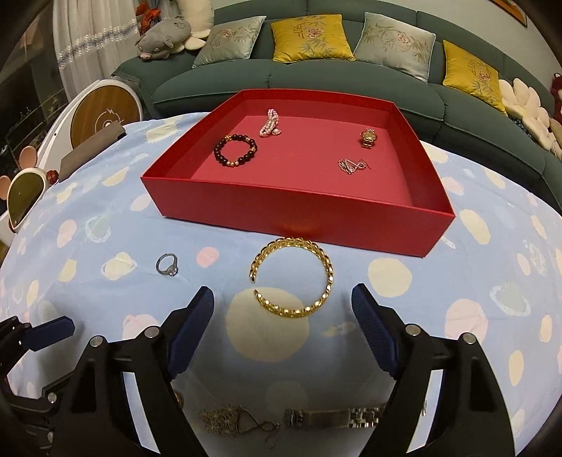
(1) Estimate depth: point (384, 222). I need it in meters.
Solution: 0.127
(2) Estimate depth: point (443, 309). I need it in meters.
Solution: 0.116
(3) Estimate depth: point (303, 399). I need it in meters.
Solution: 0.093
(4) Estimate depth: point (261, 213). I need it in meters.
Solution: 0.149
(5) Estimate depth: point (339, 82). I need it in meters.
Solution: 0.641
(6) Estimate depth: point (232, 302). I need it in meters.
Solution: 0.135
